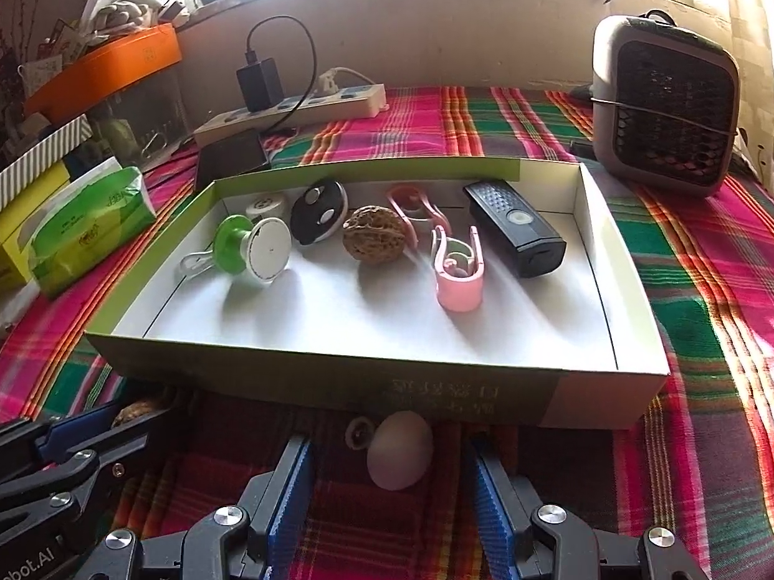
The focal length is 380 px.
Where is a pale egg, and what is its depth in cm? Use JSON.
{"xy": [400, 454], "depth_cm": 10.9}
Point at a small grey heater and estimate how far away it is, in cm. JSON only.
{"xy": [667, 88], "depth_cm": 16.3}
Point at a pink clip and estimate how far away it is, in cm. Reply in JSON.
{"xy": [458, 265], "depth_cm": 17.0}
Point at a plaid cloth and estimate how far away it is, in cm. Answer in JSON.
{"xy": [393, 555], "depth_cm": 10.9}
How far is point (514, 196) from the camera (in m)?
0.184
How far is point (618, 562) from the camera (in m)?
0.060
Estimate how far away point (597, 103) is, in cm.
20.7
